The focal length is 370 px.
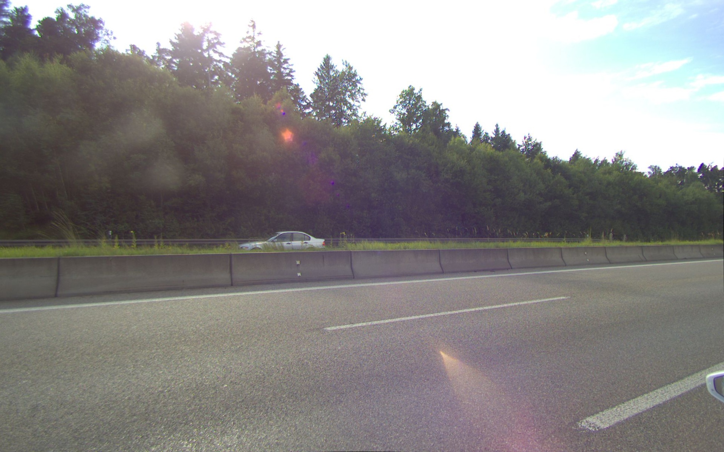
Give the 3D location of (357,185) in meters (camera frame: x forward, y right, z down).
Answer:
(37.59, -0.72, -4.16)

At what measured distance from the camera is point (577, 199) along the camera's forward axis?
54.9m

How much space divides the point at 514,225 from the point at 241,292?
44.6 meters

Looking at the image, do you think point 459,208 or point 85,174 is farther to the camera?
point 459,208

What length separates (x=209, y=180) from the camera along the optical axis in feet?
98.2

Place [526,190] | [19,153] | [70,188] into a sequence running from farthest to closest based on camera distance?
[526,190]
[70,188]
[19,153]

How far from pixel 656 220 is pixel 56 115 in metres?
84.1

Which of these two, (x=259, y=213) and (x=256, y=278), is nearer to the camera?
(x=256, y=278)

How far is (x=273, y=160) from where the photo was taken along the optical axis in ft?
104

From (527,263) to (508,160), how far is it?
36.8m

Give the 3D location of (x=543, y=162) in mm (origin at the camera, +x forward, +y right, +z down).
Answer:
(53916, 25944, -9326)

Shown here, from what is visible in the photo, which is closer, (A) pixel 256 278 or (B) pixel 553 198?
(A) pixel 256 278

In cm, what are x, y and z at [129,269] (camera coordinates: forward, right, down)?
(854, -542, 89)

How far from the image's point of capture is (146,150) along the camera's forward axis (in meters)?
27.2

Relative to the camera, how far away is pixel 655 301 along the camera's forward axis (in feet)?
26.0

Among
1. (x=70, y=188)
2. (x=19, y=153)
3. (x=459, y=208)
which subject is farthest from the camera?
(x=459, y=208)

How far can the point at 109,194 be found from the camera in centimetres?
2601

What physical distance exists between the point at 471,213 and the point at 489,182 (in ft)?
15.4

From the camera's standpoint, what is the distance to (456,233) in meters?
42.1

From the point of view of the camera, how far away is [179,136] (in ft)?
96.1

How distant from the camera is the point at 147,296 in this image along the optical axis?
7672 millimetres

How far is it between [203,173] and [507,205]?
36746 millimetres

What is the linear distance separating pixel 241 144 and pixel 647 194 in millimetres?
64680
